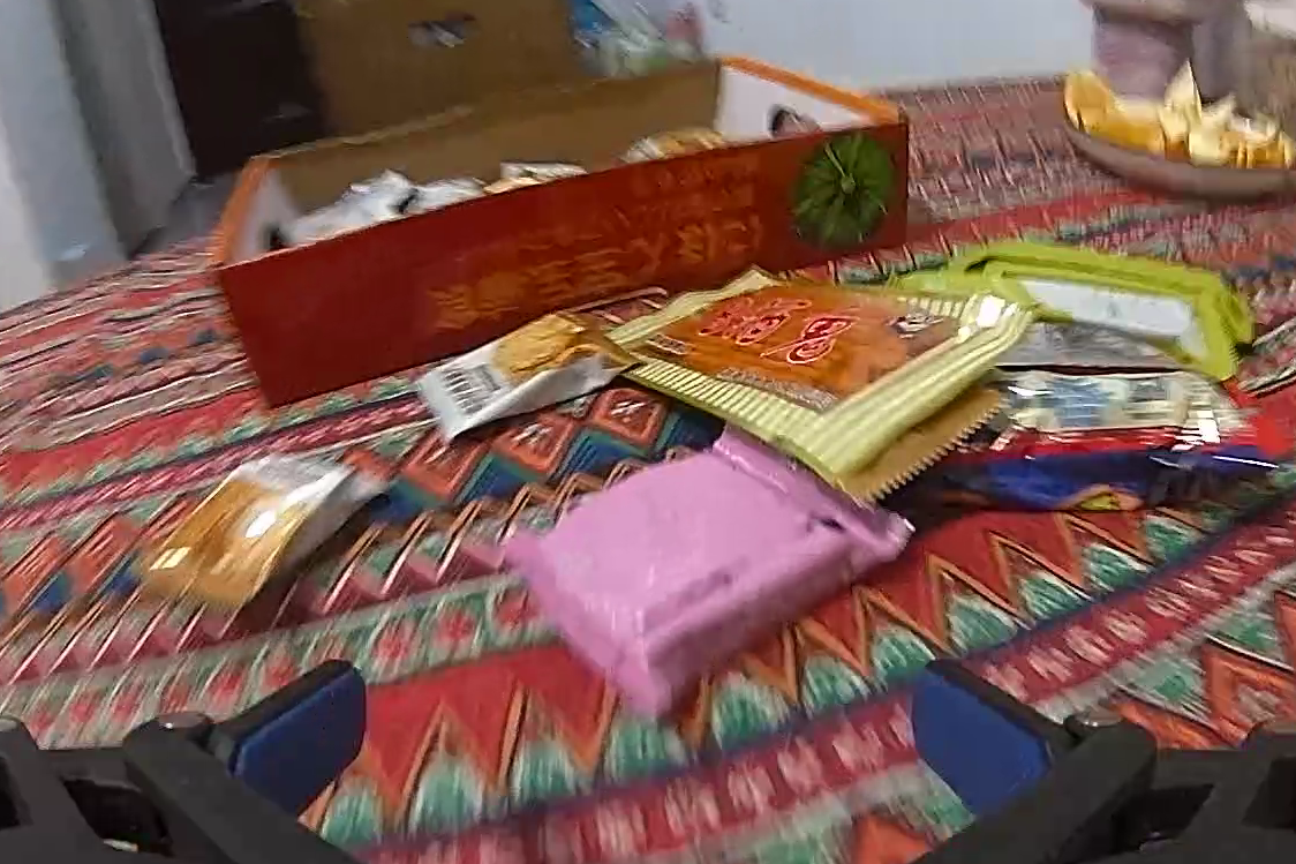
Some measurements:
**If the red cardboard box near <557, 267> were picked up and set down at the blue-red pack near <1099, 457>, which way would it have moved across the image: left or right?**
right

**Imagine someone sliding the orange-and-green pack near <822, 370> over to the red cardboard box near <557, 267>. Right or left, in the image?**
left

**Please say whether the small gold pack near <257, 520> appears left or right of the blue-red pack near <1099, 457> in the photo.**
left

**Versus the pink pack near <707, 561>, is the red cardboard box near <557, 267> closer or farther in camera depth?**
farther

**which direction does the small gold pack near <257, 520> need to be dragged to reach the pink pack near <707, 561>, right or left?**
right

**Tell me whether the lime-green pack near <1110, 295> is left or right of the pink pack near <707, 561> in the image.**
right

